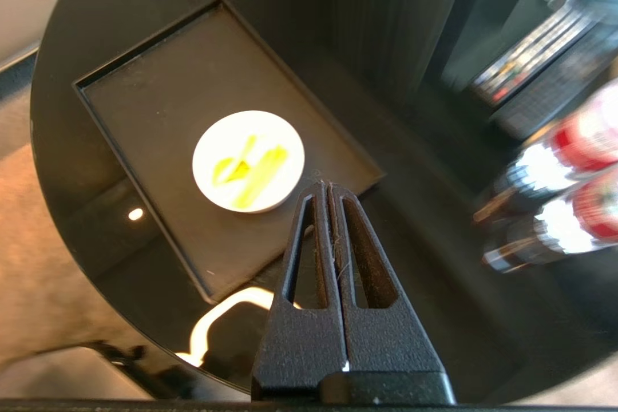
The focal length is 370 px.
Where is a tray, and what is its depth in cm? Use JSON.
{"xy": [159, 96], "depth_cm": 49.9}
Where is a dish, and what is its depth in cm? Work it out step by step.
Pixel: (248, 161)
Opposite edges: (192, 161), (304, 161)
Size in pixels = 304 − 192 = 112 px
Real size ≈ 13.0 cm
Depth = focal length × real size ÷ size in pixels = 370 × 13.0 ÷ 112 = 42.9 cm
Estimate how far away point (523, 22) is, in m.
0.510
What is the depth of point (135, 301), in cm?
41.5
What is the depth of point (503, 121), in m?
0.452
